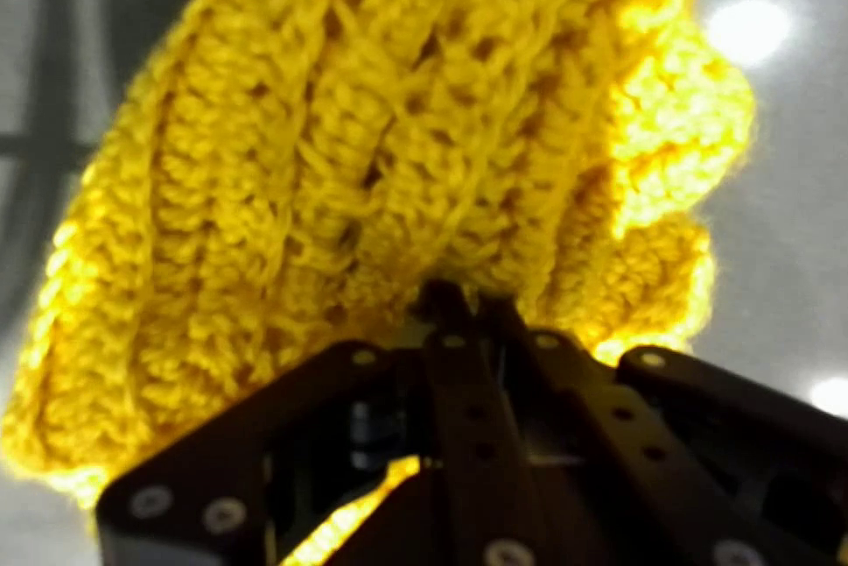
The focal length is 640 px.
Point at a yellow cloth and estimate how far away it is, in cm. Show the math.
Pixel: (449, 107)
Edge pixels: (53, 253), (730, 67)
Apparent size = sqrt((730 - 53)^2 + (253 - 67)^2) = 702 px
Physical size: about 14.8 cm
Depth = focal length * physical size / apparent size = 640 * 14.8 / 702 = 13.5 cm
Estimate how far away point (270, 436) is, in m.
0.097
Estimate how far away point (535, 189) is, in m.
0.138
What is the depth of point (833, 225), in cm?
18.4
